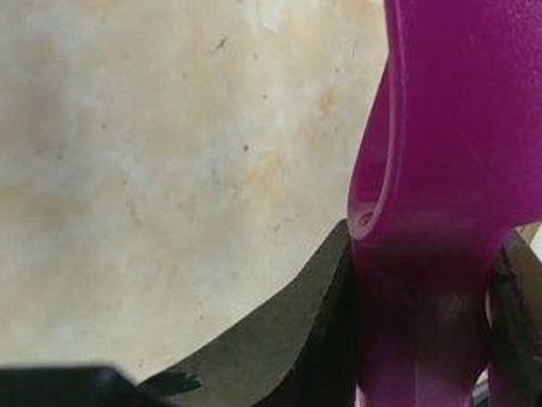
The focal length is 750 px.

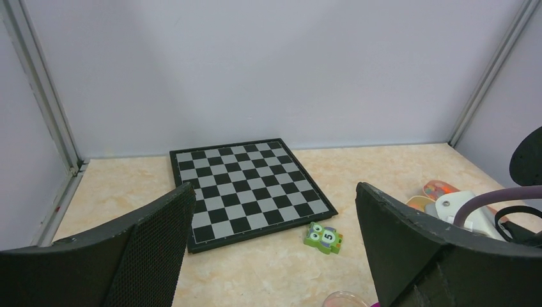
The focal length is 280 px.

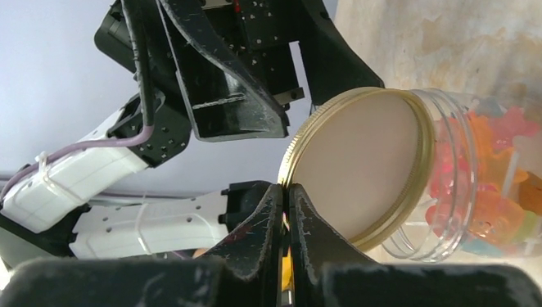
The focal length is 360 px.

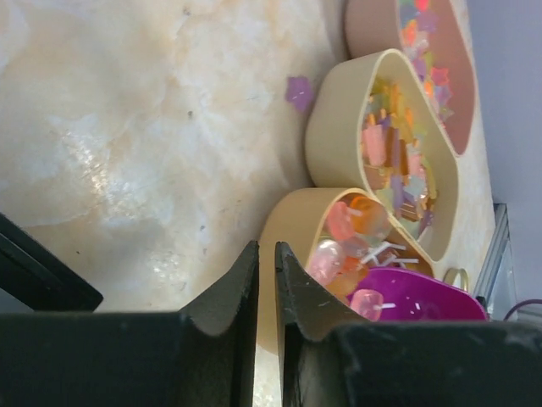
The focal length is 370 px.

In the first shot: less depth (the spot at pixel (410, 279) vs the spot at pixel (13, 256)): The spot at pixel (410, 279)
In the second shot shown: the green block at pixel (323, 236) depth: 0.547 m
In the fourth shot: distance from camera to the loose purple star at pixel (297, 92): 0.226 m
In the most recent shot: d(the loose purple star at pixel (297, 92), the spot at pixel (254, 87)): 0.035 m
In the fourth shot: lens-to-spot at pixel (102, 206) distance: 0.145 m
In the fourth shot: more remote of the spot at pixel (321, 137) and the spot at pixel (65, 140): The spot at pixel (321, 137)
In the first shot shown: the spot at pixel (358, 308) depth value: 0.119 m
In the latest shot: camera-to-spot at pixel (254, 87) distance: 0.203 m
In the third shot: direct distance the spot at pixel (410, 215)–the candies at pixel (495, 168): 0.041 m
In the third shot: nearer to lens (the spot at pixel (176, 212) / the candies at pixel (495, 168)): The candies at pixel (495, 168)
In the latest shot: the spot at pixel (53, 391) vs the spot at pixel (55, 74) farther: The spot at pixel (55, 74)
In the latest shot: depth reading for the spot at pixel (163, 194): 0.165 m
